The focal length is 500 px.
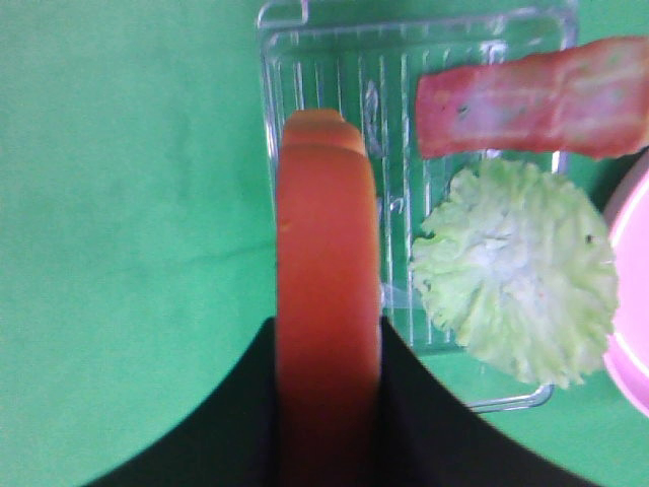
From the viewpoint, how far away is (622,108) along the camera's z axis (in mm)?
192

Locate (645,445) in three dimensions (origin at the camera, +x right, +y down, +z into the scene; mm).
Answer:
(216, 150, 336)

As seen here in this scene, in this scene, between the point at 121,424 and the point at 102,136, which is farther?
the point at 121,424

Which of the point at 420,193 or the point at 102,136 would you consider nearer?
the point at 102,136

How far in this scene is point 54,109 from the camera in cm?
24.9

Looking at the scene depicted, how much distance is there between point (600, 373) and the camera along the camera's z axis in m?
0.318

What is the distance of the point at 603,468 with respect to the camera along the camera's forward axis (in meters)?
0.337

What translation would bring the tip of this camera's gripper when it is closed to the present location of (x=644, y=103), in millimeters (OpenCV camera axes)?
(118, -75, 65)

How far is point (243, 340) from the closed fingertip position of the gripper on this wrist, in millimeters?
180

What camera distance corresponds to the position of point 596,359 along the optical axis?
22.4 centimetres

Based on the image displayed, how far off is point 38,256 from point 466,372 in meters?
0.254

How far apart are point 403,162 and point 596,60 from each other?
0.335ft

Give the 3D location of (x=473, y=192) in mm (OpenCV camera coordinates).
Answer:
(83, -16, 276)

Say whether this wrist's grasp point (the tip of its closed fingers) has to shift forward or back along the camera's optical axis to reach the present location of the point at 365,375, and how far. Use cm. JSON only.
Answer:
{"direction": "back", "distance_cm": 3.5}

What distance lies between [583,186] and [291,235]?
25.1 cm

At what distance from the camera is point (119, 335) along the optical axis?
0.283 m

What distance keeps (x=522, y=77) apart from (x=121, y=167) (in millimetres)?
204

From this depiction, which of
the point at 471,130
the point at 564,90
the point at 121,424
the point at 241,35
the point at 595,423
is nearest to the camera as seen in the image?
the point at 564,90

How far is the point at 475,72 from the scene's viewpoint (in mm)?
257

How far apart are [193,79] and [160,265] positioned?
101mm

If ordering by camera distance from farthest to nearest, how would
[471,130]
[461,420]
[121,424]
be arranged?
[121,424] > [471,130] > [461,420]

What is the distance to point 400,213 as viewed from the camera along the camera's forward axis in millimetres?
279

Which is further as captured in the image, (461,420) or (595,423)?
(595,423)

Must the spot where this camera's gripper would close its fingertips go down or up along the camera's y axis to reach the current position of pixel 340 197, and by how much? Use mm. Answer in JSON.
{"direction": "up", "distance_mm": 36}

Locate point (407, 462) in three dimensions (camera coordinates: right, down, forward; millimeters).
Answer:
(12, 35, 74)

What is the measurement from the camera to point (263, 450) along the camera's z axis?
2.86 inches

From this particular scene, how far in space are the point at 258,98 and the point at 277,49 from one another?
0.086 ft
